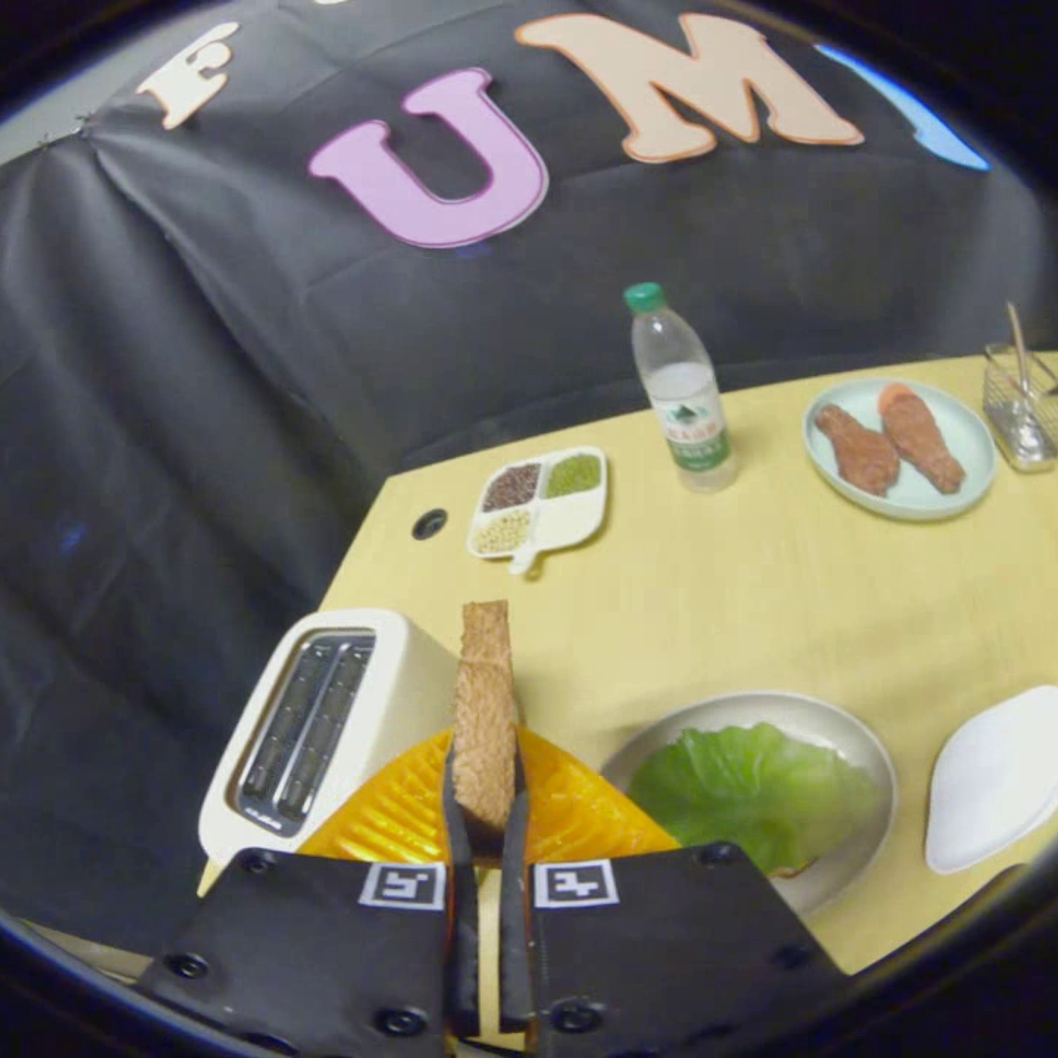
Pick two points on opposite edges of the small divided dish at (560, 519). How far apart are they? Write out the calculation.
True size ≈ 17.7 cm
Opposite edges: (467, 543), (608, 469)
Apparent size = √((608 − 467)² + (543 − 469)²) = 159 px
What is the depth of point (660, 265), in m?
0.440
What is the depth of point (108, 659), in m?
0.483
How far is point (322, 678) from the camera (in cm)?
25.4
